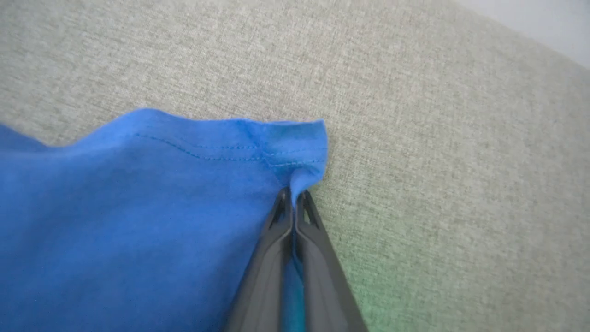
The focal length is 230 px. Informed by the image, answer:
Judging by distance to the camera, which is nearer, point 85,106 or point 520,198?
point 85,106

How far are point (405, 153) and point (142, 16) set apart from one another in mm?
156

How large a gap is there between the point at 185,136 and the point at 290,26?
8.6 cm

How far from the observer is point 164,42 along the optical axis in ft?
0.372

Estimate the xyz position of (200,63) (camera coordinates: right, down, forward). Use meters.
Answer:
(-0.046, -0.051, 0.114)

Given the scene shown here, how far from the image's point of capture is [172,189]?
9.9cm

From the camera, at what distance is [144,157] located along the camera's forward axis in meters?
0.094

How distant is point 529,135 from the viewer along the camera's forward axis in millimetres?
144

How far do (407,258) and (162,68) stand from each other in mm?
151

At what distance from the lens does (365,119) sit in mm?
123

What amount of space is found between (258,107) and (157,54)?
0.056 m

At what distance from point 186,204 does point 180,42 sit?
0.083 meters

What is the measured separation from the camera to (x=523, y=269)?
121 mm

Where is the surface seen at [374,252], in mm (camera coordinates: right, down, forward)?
(39, 41, 107)

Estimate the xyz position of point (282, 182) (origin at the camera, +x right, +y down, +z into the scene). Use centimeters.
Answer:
(-0.5, 0.8, 10.7)

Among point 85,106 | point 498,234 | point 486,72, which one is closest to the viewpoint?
point 85,106

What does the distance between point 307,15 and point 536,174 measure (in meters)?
0.175

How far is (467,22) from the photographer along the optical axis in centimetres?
15.6

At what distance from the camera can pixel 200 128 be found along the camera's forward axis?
105mm

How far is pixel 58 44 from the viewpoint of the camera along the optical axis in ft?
0.341

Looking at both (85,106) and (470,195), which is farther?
(470,195)

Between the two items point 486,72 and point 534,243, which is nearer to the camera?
point 534,243

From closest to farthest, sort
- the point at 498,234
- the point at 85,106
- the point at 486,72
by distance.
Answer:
the point at 85,106, the point at 498,234, the point at 486,72
